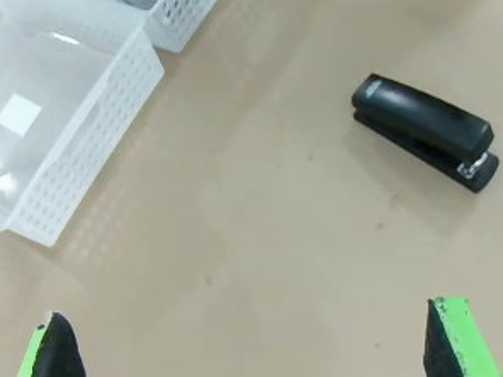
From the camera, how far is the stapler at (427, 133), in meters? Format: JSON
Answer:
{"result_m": 0.43}
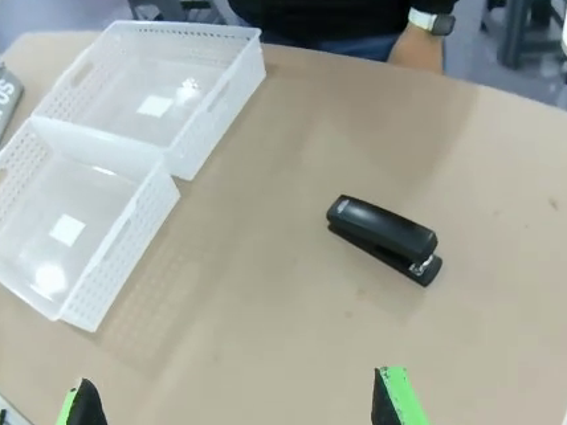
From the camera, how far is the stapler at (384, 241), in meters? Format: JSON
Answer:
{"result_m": 0.43}
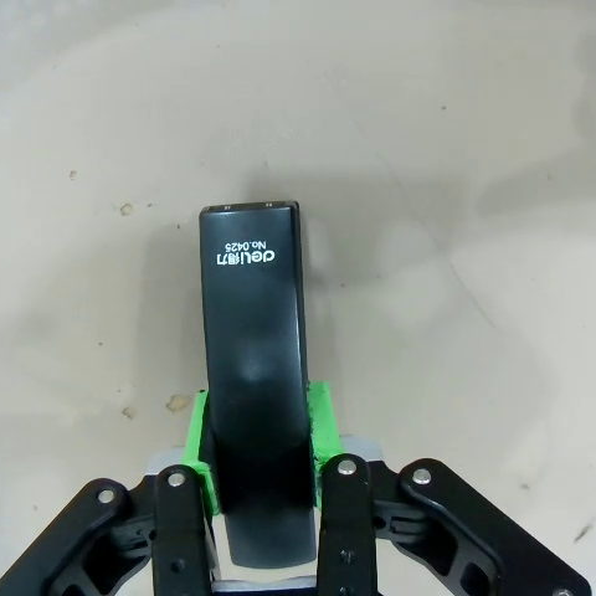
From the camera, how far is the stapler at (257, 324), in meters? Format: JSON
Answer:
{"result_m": 0.13}
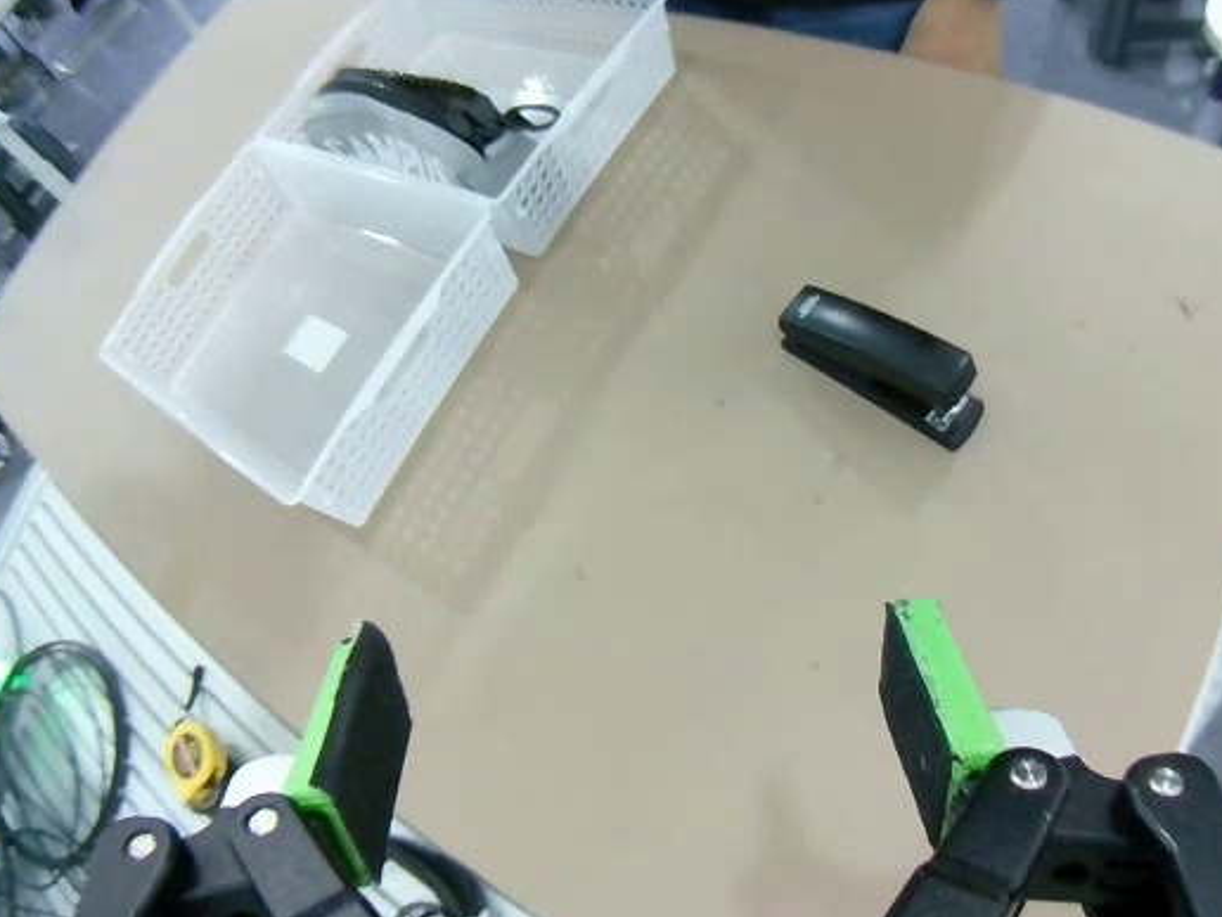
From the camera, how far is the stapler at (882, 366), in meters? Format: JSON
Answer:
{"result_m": 0.43}
